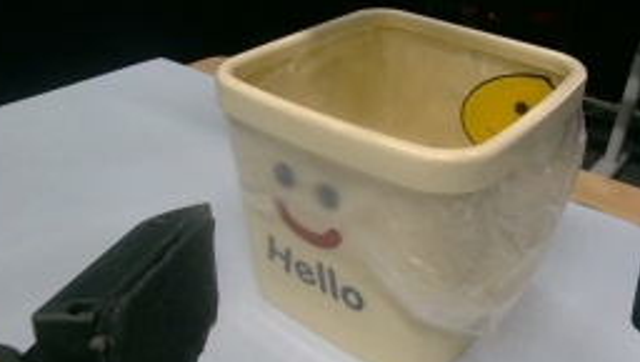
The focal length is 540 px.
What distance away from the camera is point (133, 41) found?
116.4cm

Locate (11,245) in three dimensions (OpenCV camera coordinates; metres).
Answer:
(-0.219, 0.047, 0.406)

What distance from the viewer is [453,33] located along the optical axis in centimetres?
34.2

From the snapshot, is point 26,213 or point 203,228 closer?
point 203,228

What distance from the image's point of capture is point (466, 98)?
0.349 m

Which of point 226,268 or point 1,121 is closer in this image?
point 226,268

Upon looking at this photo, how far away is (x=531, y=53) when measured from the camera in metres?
0.314

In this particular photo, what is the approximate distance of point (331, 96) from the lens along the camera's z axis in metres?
0.355

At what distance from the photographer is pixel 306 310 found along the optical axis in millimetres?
316

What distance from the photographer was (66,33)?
3.428ft

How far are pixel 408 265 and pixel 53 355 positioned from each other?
0.605 feet

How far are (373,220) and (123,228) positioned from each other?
249mm

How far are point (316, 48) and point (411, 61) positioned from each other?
71 mm

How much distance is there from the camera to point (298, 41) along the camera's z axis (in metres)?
0.323

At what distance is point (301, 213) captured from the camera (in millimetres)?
275

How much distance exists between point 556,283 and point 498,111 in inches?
4.91

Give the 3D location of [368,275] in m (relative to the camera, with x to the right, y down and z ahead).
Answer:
(0.024, 0.047, 0.262)

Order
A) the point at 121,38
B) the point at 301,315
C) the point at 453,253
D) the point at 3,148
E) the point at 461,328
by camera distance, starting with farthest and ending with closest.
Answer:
1. the point at 121,38
2. the point at 3,148
3. the point at 301,315
4. the point at 461,328
5. the point at 453,253

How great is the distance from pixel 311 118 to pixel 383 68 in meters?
0.153

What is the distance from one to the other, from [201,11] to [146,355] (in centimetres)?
130.0

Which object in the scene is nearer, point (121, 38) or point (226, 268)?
point (226, 268)

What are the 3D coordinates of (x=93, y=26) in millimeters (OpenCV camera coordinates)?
(-424, -292, 1086)

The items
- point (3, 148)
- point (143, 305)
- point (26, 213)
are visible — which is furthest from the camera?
point (3, 148)
